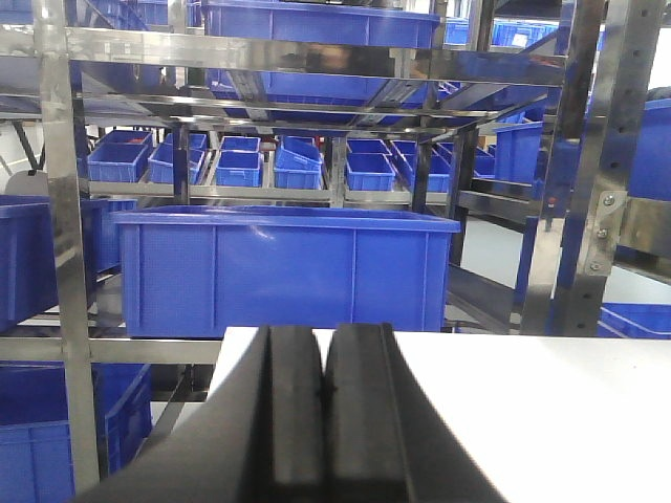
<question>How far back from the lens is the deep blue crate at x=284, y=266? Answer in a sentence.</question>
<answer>The depth of the deep blue crate at x=284, y=266 is 699 millimetres.</answer>
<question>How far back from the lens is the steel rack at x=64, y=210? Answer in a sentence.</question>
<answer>The depth of the steel rack at x=64, y=210 is 670 millimetres.</answer>
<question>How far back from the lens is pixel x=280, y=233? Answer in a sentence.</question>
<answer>The depth of pixel x=280, y=233 is 690 millimetres.</answer>
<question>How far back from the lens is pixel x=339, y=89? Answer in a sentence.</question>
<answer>The depth of pixel x=339, y=89 is 1045 millimetres.</answer>
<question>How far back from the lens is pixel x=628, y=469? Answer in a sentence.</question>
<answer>The depth of pixel x=628, y=469 is 430 millimetres.</answer>
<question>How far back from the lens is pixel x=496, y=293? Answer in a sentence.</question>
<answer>The depth of pixel x=496, y=293 is 947 millimetres.</answer>
